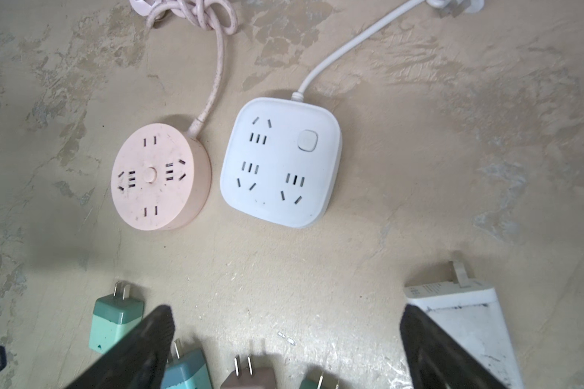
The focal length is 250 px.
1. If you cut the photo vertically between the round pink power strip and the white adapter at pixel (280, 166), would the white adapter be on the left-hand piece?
No.
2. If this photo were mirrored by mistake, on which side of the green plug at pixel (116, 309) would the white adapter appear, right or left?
Left.
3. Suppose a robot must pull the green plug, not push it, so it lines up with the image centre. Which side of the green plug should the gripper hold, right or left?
Right.
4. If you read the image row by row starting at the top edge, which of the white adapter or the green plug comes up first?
The white adapter.
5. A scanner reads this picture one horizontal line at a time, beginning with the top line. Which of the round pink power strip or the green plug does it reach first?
The round pink power strip.
